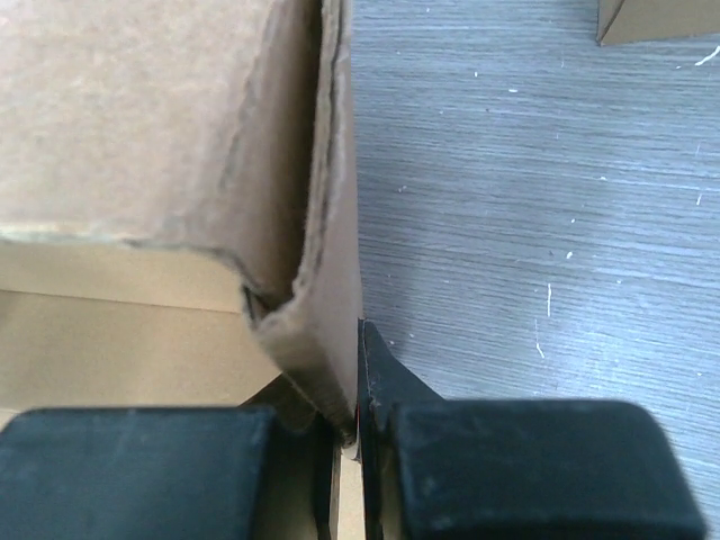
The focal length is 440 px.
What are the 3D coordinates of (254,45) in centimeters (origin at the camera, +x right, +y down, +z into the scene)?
(-1.4, -3.3, 6.3)

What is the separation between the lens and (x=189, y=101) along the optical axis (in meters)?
0.059

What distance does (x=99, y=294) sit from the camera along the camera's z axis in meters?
0.245

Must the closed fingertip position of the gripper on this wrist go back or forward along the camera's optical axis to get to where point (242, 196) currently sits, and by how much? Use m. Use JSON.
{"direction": "back", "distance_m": 0.094}

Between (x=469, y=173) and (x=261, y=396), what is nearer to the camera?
(x=261, y=396)

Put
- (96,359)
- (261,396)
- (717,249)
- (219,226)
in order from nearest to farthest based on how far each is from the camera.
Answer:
1. (219,226)
2. (261,396)
3. (717,249)
4. (96,359)

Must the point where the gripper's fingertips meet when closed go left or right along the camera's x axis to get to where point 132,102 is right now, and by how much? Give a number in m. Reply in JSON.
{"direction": "left", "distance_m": 0.028}

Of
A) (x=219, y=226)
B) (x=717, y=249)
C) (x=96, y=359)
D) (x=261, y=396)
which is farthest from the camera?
(x=96, y=359)

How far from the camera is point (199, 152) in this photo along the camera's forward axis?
0.180 ft

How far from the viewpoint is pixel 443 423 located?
0.033 m

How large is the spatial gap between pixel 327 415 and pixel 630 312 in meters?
0.193

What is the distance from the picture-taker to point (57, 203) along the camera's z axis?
0.171ft

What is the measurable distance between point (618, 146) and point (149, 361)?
26.7cm

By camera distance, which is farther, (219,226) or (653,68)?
(653,68)

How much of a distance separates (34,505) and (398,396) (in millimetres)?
62

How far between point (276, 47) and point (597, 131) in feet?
0.688

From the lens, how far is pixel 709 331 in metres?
0.209

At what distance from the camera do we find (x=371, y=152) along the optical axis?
0.821 ft

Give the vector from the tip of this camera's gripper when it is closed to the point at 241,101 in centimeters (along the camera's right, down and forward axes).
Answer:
(-1.3, -4.1, -9.1)

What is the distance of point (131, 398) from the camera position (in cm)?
23.1

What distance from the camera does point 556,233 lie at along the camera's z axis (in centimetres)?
22.6

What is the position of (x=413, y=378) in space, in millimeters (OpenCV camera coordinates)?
(13, 22, 94)

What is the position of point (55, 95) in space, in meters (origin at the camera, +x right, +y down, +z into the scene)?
(-0.042, -0.025, 0.061)

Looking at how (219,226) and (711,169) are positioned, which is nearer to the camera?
(219,226)

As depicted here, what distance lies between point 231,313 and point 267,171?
189 millimetres

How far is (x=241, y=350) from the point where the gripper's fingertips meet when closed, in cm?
10.2
